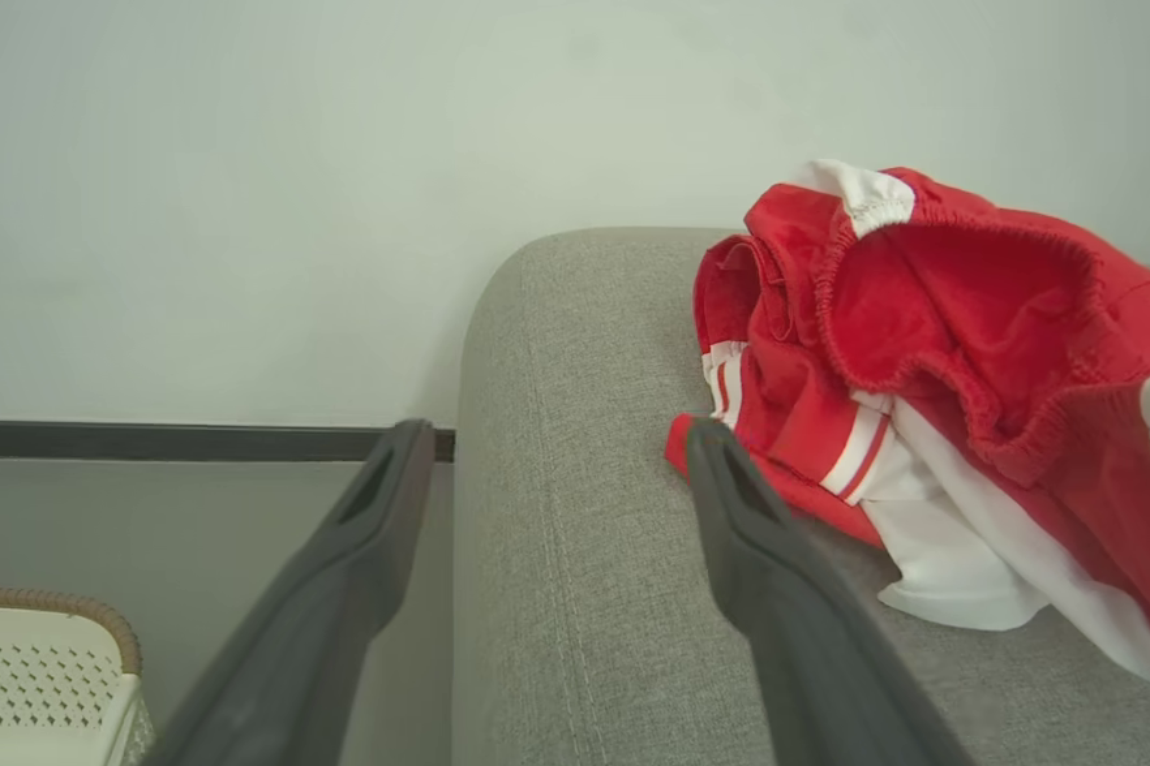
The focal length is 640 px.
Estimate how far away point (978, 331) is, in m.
0.222
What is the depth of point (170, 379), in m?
0.642
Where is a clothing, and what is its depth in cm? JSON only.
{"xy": [1089, 473], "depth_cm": 18.5}
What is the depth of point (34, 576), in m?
0.560
